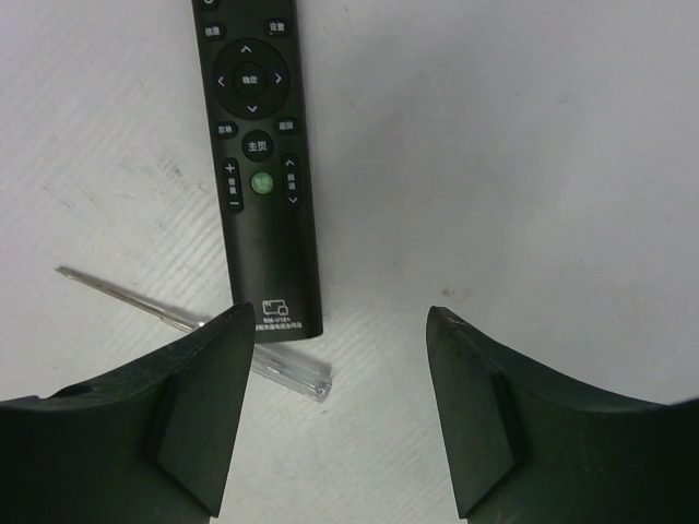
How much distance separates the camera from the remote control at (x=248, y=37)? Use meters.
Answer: about 0.165 m
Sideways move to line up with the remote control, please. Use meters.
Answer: left 0.035 m
